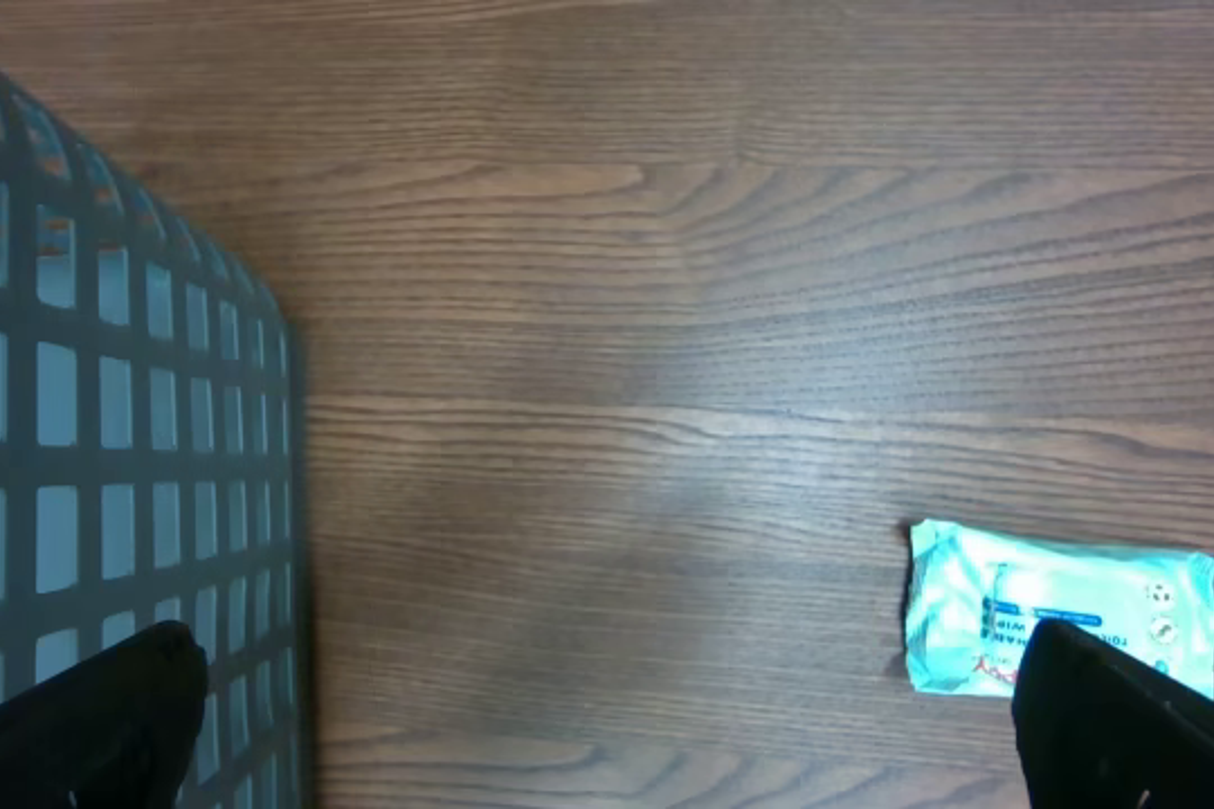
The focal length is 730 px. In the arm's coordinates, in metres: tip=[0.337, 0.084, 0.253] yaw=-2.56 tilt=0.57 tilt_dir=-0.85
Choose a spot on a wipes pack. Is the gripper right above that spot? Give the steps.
Wipes pack: pixel (997, 580)
Going straight down, the gripper lands at: (633, 537)
Error right in the picture ≈ 0.158 m
Error up in the picture ≈ -0.016 m
Picture right, in the arm's axes = (cos(yaw), sin(yaw)) = (cos(-2.56), sin(-2.56)) = (-0.836, -0.549)
Picture up, in the arm's axes = (-sin(yaw), cos(yaw)) = (0.549, -0.836)
Move = error right * picture right + error up * picture up = 0.158 * (-0.836, -0.549) + (-0.016) * (0.549, -0.836) = (-0.141, -0.073) m
Goal = tip + move = (0.337, 0.084) + (-0.141, -0.073) = (0.196, 0.011) m
Distance to move = sqrt((-0.141)^2 + (-0.073)^2) = 0.159 m
Lined up (within 0.02 m)? 0.159 >= 0.02, so no
